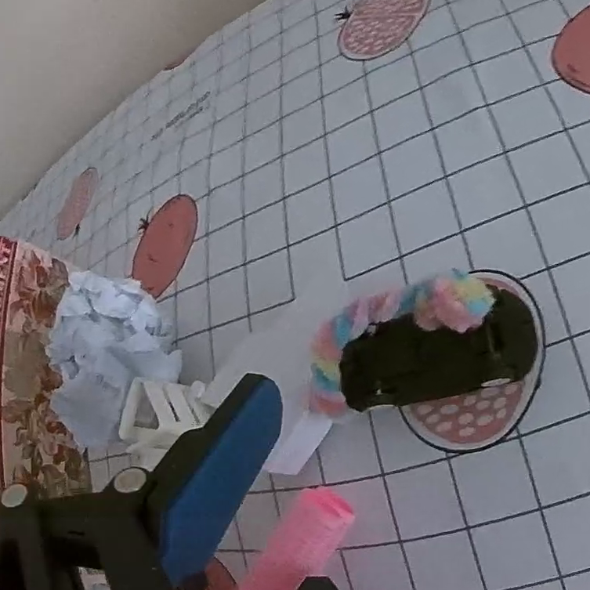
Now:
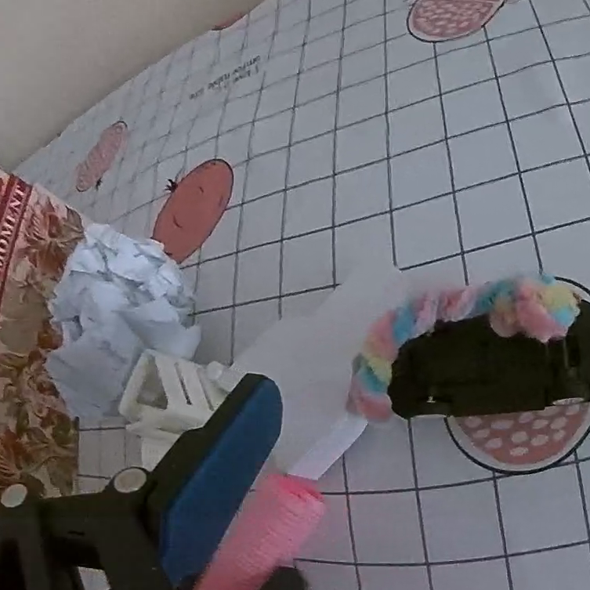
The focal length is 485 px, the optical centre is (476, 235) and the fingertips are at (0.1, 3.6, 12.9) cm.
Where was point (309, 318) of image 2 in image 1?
[271, 332]
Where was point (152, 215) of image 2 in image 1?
[129, 255]
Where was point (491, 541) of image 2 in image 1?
[452, 515]
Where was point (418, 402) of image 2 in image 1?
[367, 396]
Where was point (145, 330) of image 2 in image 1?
[132, 361]
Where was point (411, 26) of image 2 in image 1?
[342, 46]
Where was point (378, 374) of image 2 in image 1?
[328, 375]
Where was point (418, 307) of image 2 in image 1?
[352, 313]
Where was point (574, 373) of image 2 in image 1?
[499, 356]
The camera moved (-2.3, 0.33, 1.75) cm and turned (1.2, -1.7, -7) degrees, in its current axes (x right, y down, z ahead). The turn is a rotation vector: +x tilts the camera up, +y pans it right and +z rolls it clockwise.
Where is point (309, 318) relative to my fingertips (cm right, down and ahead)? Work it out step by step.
Same point in image 1: (271, 332)
Lens distortion: too large to triangulate
Depth by eye ≈ 17.8 cm
Right of the camera ≈ -6.5 cm
Down from the camera ≈ 3.2 cm
From the fingertips = (right, down, depth) − fingertips = (-6.5, 3.2, 17.8) − (0.1, 3.6, 12.9) = (-6.6, -0.4, 4.9) cm
Between the fingers? no
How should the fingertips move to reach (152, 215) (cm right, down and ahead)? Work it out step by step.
Same point in image 1: (129, 255)
Lens distortion: too large to triangulate
Depth by eye ≈ 26.4 cm
Right of the camera ≈ -21.1 cm
Down from the camera ≈ -1.3 cm
From the fingertips = (right, down, depth) − fingertips = (-21.1, -1.3, 26.4) − (0.1, 3.6, 12.9) = (-21.2, -4.9, 13.5) cm
Between the fingers? no
